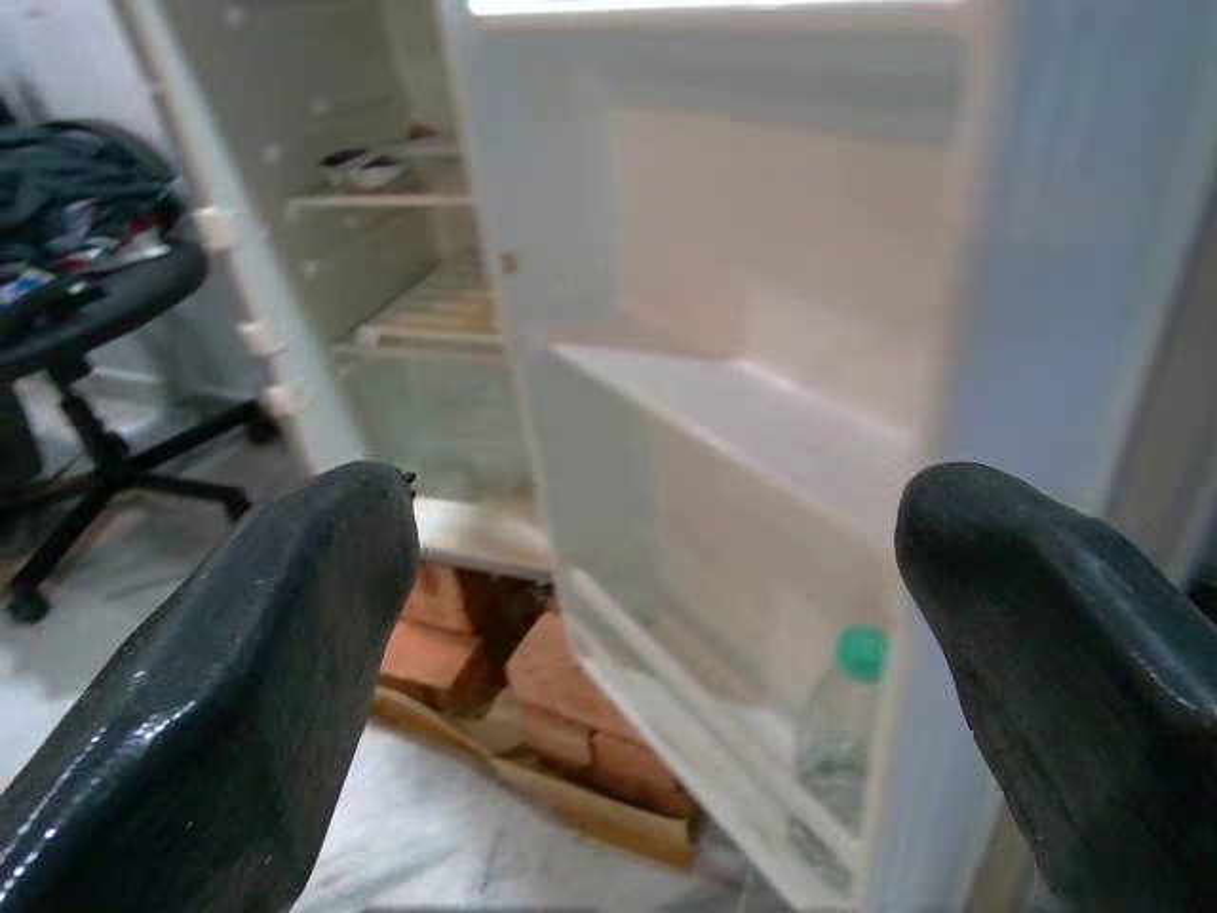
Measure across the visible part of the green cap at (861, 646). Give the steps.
Real size ≈ 3.1 cm
Opposite edges: (855, 680), (865, 626)
Size in pixels = sqrt((865 - 855)^2 + (680 - 626)^2) = 55 px
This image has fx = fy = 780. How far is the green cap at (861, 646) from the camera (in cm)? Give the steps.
Distance from the camera = focal length * real size / size in pixels = 780 * 3.1 / 55 = 44.0 cm
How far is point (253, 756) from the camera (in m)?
0.061
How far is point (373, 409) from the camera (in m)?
0.969
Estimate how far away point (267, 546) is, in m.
0.071
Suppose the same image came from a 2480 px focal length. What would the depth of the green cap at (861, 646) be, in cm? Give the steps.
Distance from the camera = focal length * real size / size in pixels = 2480 * 3.1 / 55 = 139.8 cm
